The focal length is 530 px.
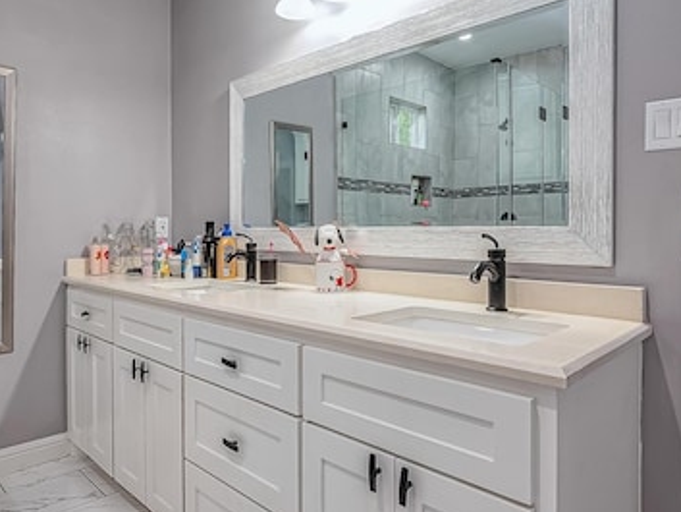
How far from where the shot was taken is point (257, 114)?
2.35 m

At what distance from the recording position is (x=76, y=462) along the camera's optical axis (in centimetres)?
257

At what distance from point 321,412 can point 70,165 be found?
195 centimetres

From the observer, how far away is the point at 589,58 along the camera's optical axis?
1311mm

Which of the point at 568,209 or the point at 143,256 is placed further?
the point at 143,256

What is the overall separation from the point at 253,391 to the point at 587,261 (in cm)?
93

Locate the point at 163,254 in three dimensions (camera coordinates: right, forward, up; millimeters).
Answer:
(-850, 2537, 21)

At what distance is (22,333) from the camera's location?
2.45 meters

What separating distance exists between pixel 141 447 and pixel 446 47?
1.73m

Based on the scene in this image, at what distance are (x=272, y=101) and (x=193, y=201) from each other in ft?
2.60

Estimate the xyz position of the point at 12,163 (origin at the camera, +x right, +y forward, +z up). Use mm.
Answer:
(-1474, 2327, 423)

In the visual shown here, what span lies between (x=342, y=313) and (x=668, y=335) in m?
0.77

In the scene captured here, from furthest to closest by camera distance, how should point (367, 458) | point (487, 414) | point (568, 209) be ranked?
point (568, 209) > point (367, 458) > point (487, 414)

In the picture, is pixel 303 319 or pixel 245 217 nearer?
pixel 303 319

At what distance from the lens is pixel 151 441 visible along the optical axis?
75.3 inches

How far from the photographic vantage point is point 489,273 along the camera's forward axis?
4.77 feet

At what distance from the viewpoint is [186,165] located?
280 centimetres

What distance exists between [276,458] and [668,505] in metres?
0.92

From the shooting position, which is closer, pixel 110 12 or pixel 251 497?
pixel 251 497

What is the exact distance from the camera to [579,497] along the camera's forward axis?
1012 millimetres

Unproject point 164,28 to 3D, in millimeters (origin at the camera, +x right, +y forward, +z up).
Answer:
(-980, 2809, 1274)

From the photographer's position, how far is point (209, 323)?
1603 mm

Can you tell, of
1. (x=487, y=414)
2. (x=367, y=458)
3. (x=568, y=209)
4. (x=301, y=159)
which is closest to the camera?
(x=487, y=414)
